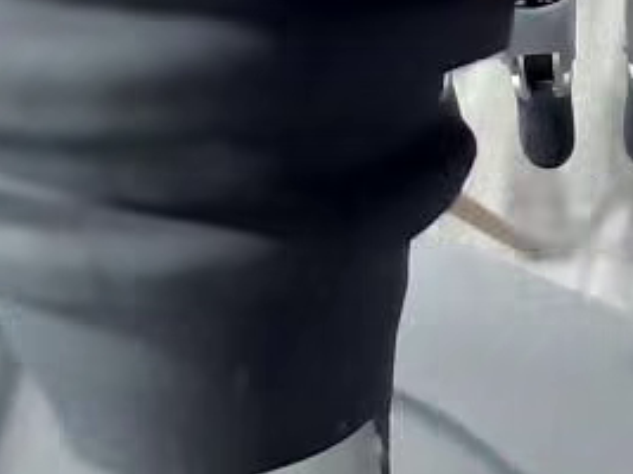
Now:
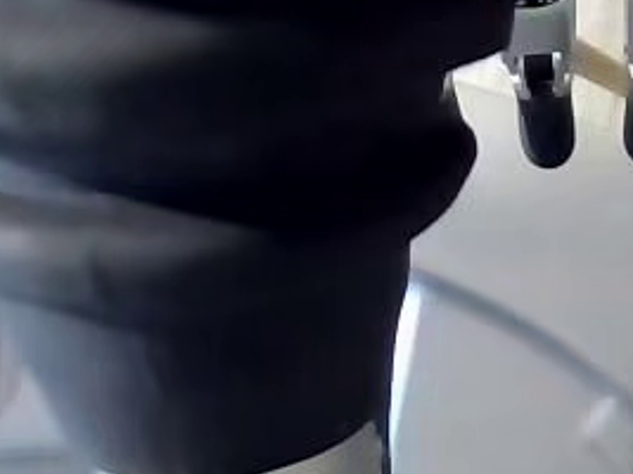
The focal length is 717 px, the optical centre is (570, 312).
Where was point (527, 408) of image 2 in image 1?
out of view
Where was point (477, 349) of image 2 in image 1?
[426, 455]
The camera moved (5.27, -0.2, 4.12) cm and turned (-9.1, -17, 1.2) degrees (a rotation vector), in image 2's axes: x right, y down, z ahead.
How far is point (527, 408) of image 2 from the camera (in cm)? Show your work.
Match in image 1: out of view, so can't triangulate
Depth by eye ≈ 21.9 cm
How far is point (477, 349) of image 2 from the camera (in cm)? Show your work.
Match in image 1: (426, 455)
Lens distortion: small
Without the rotation = (426, 455) rotated by (9.1, 17, -1.2) degrees = (644, 338)
Shift in x = 644 − 477 = 167 px
Pixels from centre = 644 − 570 = 74 px
Depth = (focal length × move right − pixels from centre × move ahead) ÷ shift = (717 × 5.27 − 74 × 4.12) ÷ 167 = (3778.59 − 304.88) ÷ 167 = 3473.71 ÷ 167 = 20.8 cm
